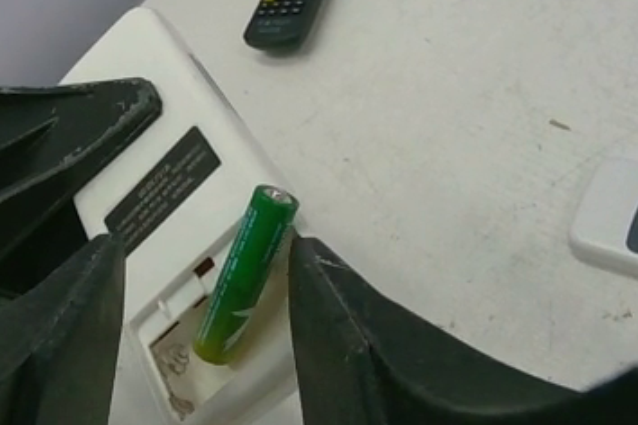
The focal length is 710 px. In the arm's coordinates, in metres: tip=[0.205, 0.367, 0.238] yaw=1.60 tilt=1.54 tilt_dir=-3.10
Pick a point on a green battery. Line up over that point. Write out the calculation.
Green battery: at (247, 274)
Spot straight below the gripper: (240, 286)
Gap right in the image ≈ 0.002 m
Gap up in the image ≈ 0.002 m
Image right, in the arm's axes = (cos(yaw), sin(yaw)) = (cos(1.60), sin(1.60)) = (-0.029, 1.000)
Image up, in the arm's axes = (-sin(yaw), cos(yaw)) = (-1.000, -0.029)
Move = gap right × image right + gap up × image up = 0.002 × (-0.029, 1.000) + 0.002 × (-1.000, -0.029) = (-0.002, 0.002) m
New position = tip + move = (0.205, 0.367) + (-0.002, 0.002) = (0.203, 0.369) m
Length of the move = √((-0.002)² + 0.002²) = 0.003 m
Lined up before the move (within 0.02 m)? 0.003 < 0.02, so yes
